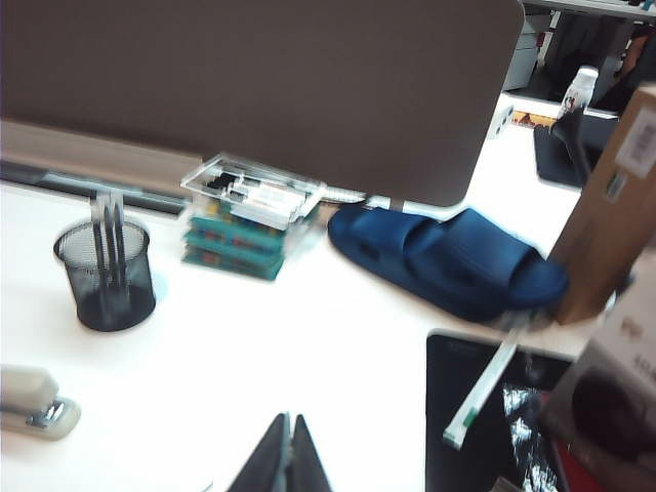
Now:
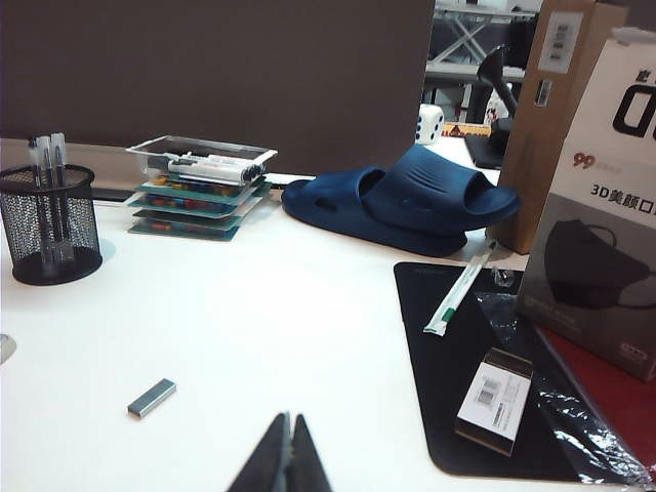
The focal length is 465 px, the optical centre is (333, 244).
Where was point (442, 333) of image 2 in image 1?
[460, 442]
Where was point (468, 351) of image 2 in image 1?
[484, 466]
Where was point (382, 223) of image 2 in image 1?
[423, 283]
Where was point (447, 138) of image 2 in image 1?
[514, 129]
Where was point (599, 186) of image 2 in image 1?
[641, 356]
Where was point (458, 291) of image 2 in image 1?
[486, 383]
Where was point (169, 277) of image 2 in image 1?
[215, 330]
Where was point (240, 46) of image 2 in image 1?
[302, 64]
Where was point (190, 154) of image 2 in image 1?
[241, 180]
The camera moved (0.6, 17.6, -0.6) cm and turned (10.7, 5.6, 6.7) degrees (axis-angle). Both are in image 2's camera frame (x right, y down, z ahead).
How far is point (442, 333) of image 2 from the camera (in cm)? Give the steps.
Same point in image 1: (460, 442)
Lens distortion: small
With the camera's turn undone = (460, 442) rotated by (-10.7, -5.6, -6.7) degrees = (451, 532)
Shift in y = 532 - 333 = 199 px
Pixels from centre = 532 - 244 = 288 px
Depth = (focal length * move down - pixels from centre * move ahead) / shift = (465 * 17.6 - 288 * (-0.6)) / 199 = (8184 - (-172.8)) / 199 = 8356.8 / 199 = 42.0 cm
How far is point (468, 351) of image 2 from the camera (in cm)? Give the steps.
Same point in image 1: (484, 466)
Lens distortion: small
With the camera's turn undone = (484, 466) rotated by (-10.7, -5.6, -6.7) degrees = (481, 556)
Shift in y = 556 - 351 = 205 px
Pixels from centre = 556 - 244 = 312 px
Depth = (focal length * move down - pixels from centre * move ahead) / shift = (465 * 17.6 - 312 * (-0.6)) / 205 = (8184 - (-187.2)) / 205 = 8371.2 / 205 = 40.8 cm
